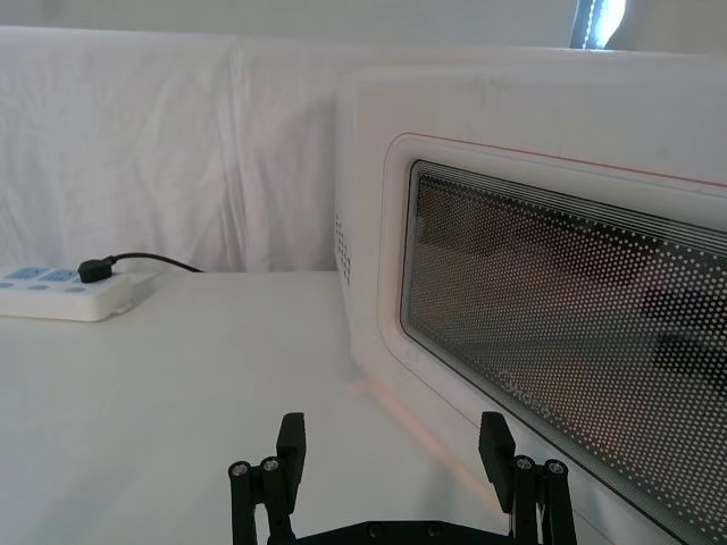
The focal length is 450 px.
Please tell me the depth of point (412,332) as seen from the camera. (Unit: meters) 0.306
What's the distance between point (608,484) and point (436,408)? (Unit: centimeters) 11.7
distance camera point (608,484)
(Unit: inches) 7.4
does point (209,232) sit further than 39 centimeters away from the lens Yes
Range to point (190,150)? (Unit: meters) 0.612
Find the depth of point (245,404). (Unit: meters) 0.352
